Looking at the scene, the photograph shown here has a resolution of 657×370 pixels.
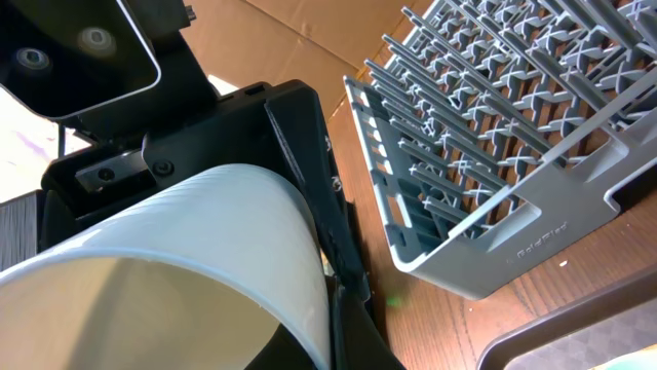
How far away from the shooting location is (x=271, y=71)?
83.7 cm

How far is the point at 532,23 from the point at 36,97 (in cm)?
48.0

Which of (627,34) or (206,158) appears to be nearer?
(206,158)

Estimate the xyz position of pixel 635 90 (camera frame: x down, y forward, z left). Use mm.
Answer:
(-57, 204, -192)

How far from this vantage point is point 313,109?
0.406ft

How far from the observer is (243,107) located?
12.9 centimetres

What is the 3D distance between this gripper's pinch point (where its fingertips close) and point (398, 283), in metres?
0.397

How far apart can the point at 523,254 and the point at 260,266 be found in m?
0.308

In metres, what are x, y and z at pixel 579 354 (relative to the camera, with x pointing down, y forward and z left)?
(0.133, 0.258, -0.199)

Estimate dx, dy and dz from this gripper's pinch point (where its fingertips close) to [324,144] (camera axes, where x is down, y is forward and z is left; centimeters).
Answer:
(-4.8, 2.2, 0.0)

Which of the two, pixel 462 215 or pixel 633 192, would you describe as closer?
pixel 633 192

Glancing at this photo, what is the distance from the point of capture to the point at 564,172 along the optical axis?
24.3 centimetres

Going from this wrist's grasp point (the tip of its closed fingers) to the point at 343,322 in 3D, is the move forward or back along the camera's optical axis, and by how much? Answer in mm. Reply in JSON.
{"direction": "back", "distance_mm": 26}

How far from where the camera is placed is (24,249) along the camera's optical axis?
0.103 meters

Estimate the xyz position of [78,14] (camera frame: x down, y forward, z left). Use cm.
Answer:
(-4.8, 9.3, 7.0)

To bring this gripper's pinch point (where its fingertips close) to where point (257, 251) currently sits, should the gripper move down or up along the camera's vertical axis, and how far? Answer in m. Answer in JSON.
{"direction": "up", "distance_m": 0.021}

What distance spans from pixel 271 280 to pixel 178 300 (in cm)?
6.2

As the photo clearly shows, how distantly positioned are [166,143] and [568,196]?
28.2 centimetres

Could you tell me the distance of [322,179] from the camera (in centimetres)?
10.9

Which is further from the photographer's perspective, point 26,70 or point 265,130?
point 265,130

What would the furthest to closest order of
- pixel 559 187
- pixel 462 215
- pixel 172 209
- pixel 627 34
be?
pixel 462 215 → pixel 627 34 → pixel 559 187 → pixel 172 209

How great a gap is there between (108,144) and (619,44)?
411mm

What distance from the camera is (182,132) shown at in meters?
0.126

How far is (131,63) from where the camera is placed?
0.353ft

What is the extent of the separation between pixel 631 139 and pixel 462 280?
0.176 meters

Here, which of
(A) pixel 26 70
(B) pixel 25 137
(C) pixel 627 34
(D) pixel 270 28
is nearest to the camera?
(A) pixel 26 70

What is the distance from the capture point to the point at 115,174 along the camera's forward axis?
13.6cm
